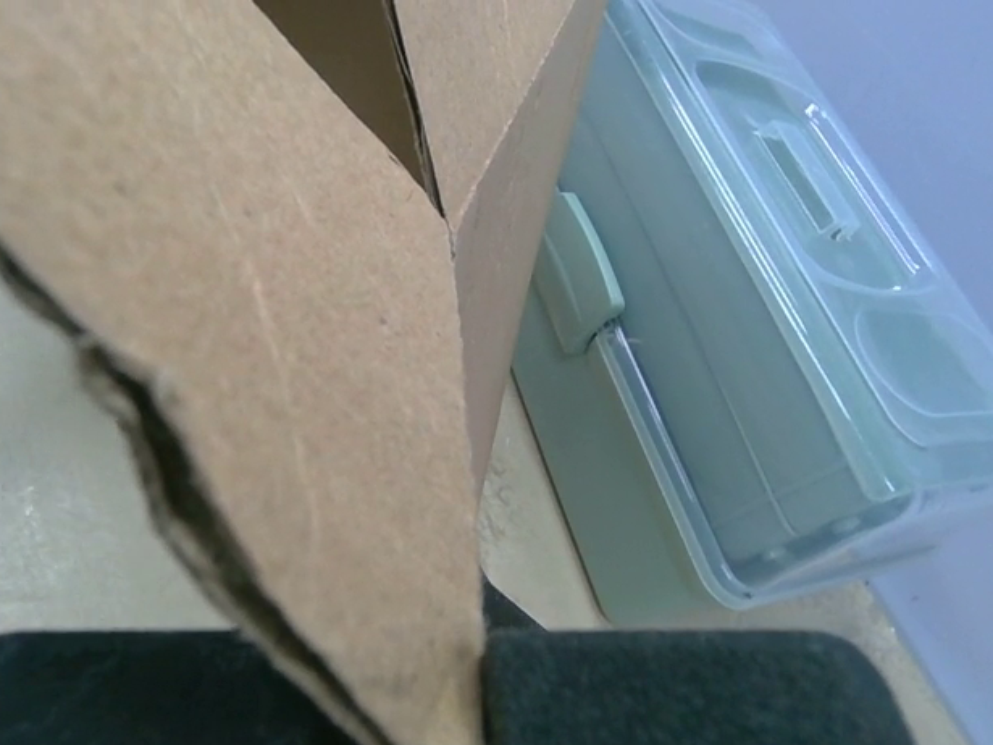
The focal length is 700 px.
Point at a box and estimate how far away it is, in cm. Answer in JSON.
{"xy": [819, 419], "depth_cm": 32.5}
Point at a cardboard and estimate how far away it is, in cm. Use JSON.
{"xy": [220, 197], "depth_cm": 5.9}
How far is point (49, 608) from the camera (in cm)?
32.4
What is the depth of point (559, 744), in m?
0.031
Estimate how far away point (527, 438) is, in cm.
49.7
